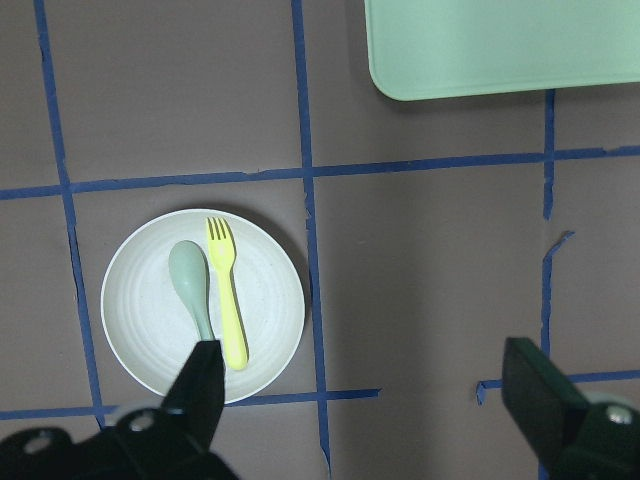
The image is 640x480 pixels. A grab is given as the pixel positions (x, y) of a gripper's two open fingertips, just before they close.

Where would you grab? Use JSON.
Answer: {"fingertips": [[221, 247], [231, 195]]}

